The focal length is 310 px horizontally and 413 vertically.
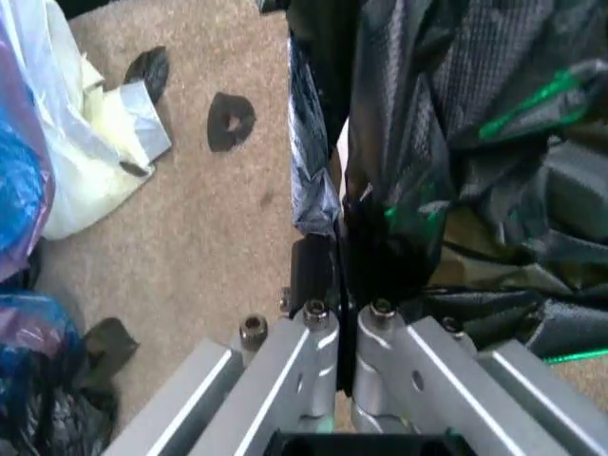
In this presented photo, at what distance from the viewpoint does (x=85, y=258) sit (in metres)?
0.364

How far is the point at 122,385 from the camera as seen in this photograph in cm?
32.4

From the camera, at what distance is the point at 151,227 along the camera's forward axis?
36.8cm

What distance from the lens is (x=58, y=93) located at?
305mm

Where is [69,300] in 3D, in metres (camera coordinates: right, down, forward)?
(-0.270, 0.063, 0.354)

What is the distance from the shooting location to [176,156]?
0.389 meters

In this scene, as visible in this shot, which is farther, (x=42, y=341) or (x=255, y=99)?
(x=255, y=99)

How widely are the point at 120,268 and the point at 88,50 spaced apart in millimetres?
257

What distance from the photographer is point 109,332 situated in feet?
1.115

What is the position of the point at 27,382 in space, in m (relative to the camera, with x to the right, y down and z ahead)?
(-0.253, 0.106, 0.279)

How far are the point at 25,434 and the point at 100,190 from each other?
184 mm

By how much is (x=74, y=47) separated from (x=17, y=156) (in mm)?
137

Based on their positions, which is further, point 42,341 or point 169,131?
point 169,131

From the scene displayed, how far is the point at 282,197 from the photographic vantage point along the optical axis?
0.366m

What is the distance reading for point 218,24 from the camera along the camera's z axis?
0.428m

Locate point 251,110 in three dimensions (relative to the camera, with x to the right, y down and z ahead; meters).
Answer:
(-0.066, -0.113, 0.396)

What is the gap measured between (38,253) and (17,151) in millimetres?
139

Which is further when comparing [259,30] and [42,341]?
[259,30]

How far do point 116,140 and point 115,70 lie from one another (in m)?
0.127

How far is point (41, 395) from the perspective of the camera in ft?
0.908

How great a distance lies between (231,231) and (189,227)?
51 mm
